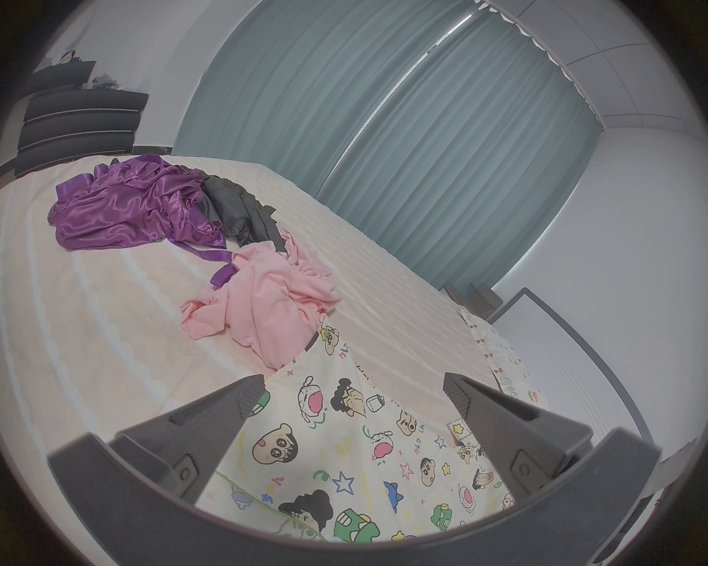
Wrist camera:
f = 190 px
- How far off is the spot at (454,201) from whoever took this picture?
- 1.2 m
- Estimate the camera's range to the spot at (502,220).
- 1.2 m
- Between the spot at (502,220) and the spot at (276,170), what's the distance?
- 1.8 m
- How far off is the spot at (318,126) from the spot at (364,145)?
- 0.4 m
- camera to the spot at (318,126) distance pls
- 1.1 m
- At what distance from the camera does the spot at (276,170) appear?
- 1.3 m
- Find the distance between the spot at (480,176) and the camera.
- 1.1 m
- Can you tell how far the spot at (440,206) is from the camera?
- 1.3 m
